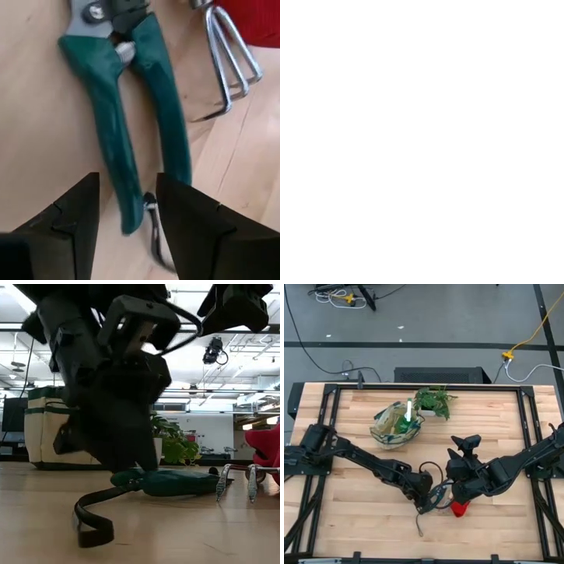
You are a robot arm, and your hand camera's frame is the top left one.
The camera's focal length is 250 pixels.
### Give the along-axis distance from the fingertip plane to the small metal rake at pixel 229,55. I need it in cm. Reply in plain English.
To be level with the small metal rake at pixel 229,55, the gripper must still advance 6.1 cm.

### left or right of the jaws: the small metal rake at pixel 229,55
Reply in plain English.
In the photo, the small metal rake at pixel 229,55 is found to the right of the gripper.

